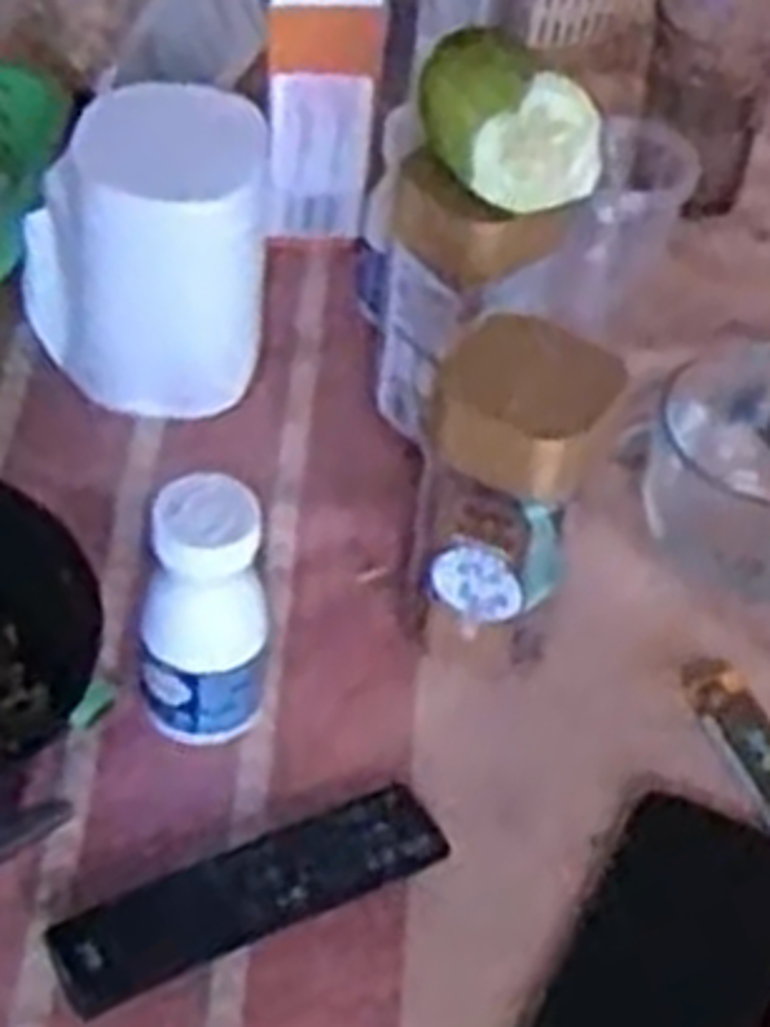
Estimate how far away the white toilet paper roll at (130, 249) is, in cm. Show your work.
Edges: (147, 82), (147, 418)
Actual size ≈ 15.2 cm
Size in pixels = 418 − 82 = 336 px
Focal length ≈ 1930 px
Depth = focal length × actual size ÷ size in pixels = 1930 × 15.2 ÷ 336 = 87.3 cm
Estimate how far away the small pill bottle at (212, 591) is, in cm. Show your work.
Edges: (204, 471), (204, 744)
Actual size ≈ 10.4 cm
Size in pixels = 744 − 471 = 273 px
Depth = focal length × actual size ÷ size in pixels = 1930 × 10.4 ÷ 273 = 73.5 cm
